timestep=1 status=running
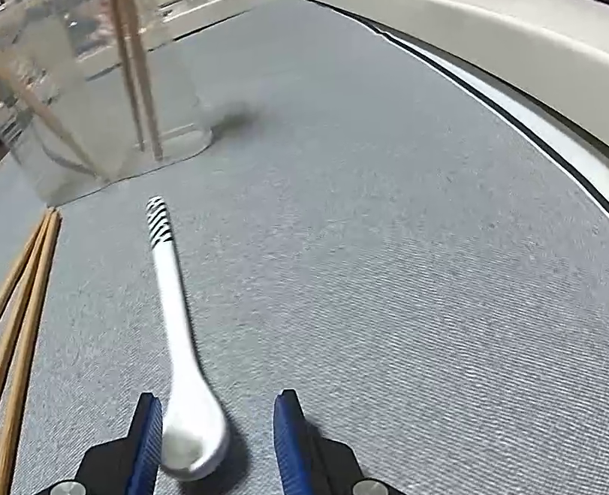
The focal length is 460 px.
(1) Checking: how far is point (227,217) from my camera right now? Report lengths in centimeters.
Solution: 22.4 cm.
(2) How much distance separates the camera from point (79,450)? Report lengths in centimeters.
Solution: 13.3 cm.
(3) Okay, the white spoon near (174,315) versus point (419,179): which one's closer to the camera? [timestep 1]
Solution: The white spoon near (174,315).
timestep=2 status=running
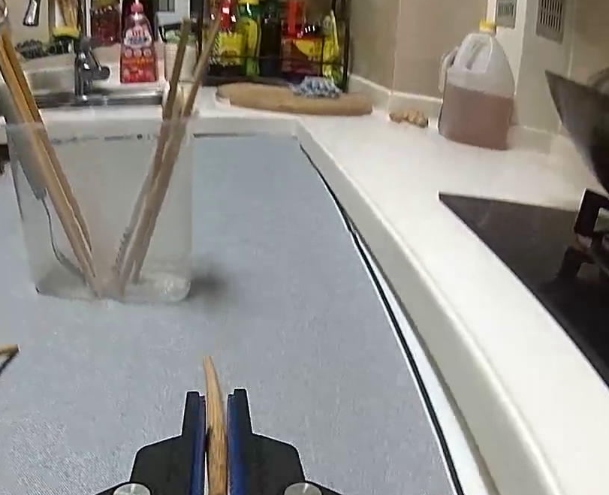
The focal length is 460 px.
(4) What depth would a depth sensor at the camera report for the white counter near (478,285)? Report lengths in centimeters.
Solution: 34.4 cm.
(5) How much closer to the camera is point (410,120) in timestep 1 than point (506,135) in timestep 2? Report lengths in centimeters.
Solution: 60.7 cm.
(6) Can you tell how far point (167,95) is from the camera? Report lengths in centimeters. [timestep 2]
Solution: 29.3 cm.
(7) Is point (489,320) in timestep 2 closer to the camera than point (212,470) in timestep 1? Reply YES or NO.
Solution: NO.
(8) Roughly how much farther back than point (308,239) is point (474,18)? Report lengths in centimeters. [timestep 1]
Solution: 3.7 cm.
